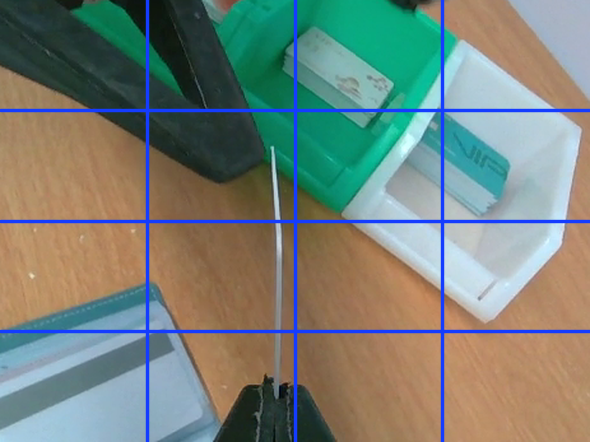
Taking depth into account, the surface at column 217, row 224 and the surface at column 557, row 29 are 0.548 m apart.
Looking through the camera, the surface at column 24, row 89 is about 0.312 m away.
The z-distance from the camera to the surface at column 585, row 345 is 0.394 m.
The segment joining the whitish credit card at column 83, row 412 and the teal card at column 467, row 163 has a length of 0.330 m.
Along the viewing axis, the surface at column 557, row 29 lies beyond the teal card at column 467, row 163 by 0.228 m.
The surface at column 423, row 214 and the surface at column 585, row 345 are 0.162 m apart.
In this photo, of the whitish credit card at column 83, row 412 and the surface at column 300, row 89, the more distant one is the surface at column 300, row 89.
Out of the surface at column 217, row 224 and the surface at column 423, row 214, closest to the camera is the surface at column 217, row 224.
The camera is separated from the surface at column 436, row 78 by 0.357 m.
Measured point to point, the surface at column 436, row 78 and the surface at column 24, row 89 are 0.275 m apart.
